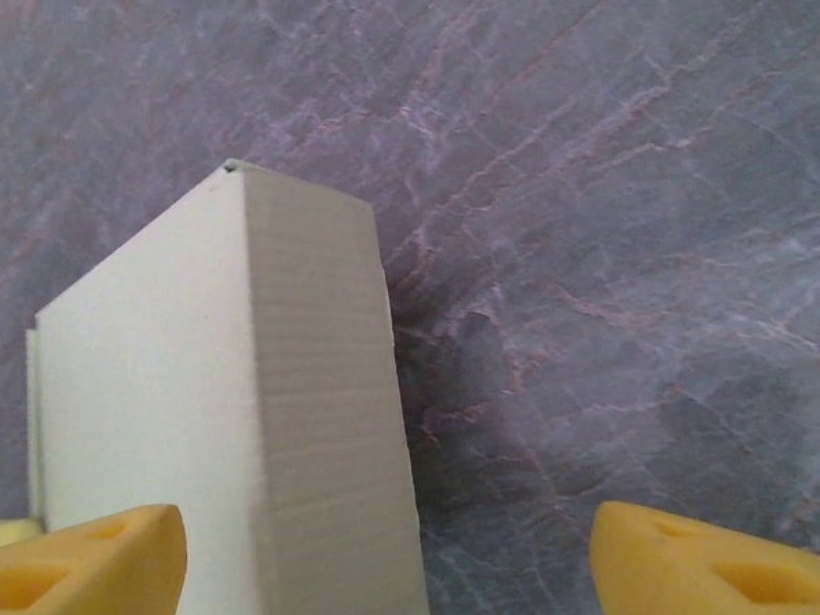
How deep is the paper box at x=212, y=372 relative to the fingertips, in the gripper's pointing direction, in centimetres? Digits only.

3.0

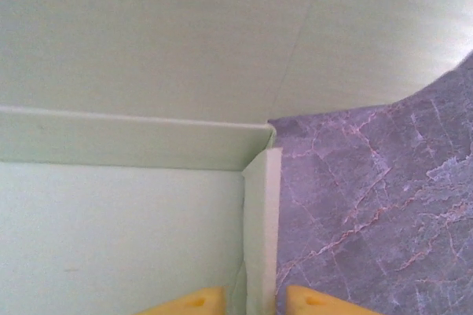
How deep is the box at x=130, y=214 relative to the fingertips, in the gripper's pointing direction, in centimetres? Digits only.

3.4

